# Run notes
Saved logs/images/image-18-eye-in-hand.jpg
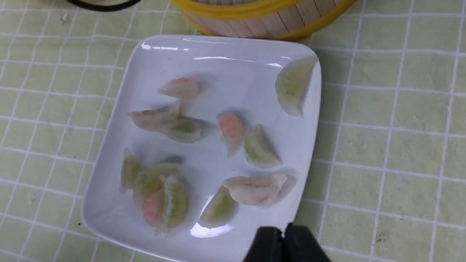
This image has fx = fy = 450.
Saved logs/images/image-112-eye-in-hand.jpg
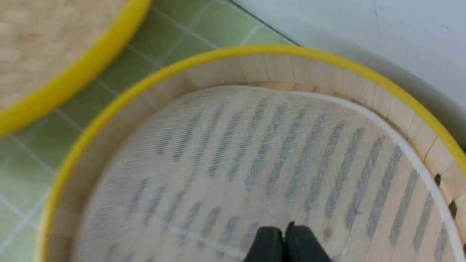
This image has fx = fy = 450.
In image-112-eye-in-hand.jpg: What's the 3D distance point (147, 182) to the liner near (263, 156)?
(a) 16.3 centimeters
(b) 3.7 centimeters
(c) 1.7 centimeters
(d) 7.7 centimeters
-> d
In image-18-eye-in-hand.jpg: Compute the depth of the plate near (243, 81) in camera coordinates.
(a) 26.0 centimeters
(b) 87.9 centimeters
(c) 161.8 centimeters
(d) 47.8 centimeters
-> d
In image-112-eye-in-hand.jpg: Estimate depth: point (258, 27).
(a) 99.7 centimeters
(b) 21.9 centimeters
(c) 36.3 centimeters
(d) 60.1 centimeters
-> c
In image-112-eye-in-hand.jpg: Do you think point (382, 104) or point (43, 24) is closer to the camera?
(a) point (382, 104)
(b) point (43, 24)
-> a
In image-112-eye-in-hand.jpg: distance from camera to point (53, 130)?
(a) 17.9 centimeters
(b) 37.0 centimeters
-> b
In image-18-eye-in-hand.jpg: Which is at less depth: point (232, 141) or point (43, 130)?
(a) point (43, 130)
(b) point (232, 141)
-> b
